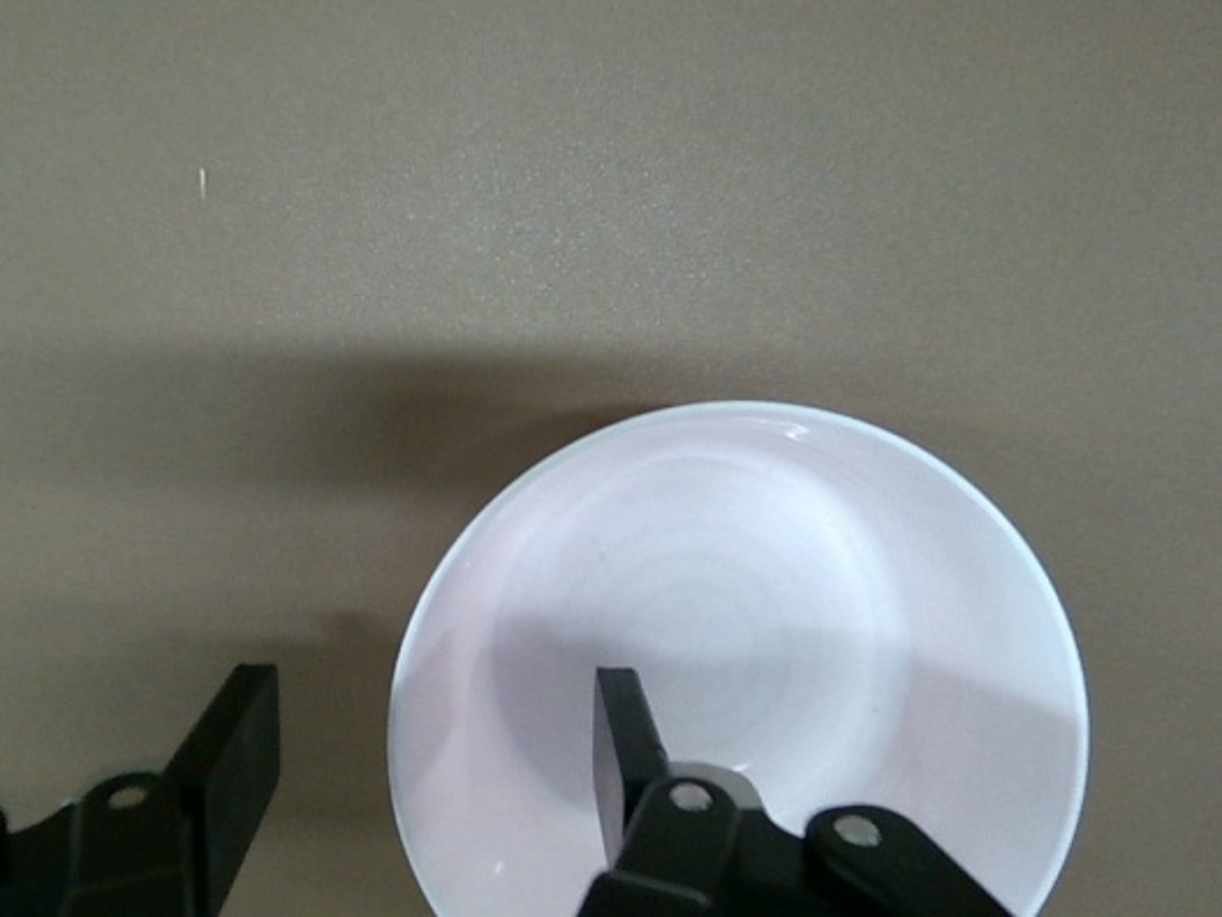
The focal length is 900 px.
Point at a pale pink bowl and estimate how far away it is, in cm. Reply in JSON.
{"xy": [785, 617], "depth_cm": 19.4}
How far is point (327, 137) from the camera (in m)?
0.192
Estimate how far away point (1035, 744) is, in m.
0.158
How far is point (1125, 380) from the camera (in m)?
0.193
